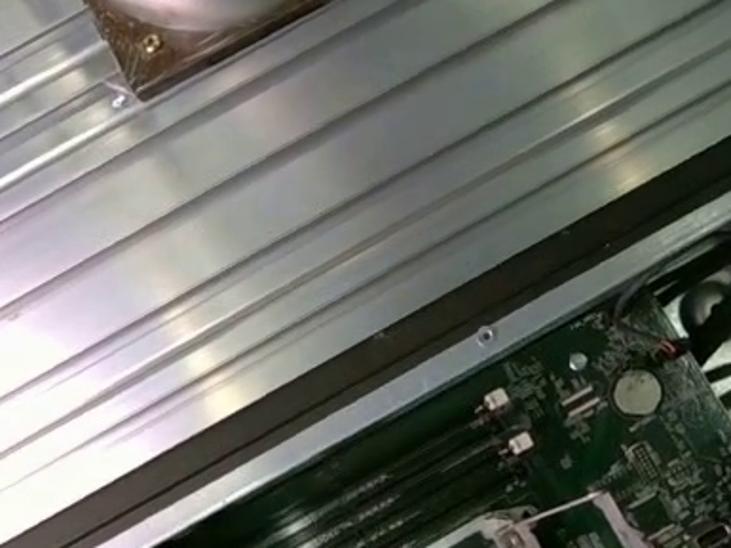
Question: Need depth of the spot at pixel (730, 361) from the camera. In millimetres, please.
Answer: About 323 millimetres from the camera.

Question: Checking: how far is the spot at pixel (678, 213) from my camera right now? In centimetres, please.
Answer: Maybe 17.7 centimetres.

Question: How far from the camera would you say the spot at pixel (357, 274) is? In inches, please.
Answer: I'd say 14.6 inches.

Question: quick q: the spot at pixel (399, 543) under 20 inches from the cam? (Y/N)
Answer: Y.

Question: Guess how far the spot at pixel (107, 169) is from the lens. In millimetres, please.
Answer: Looks like 400 millimetres.

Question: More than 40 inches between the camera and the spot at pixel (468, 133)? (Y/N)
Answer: N.

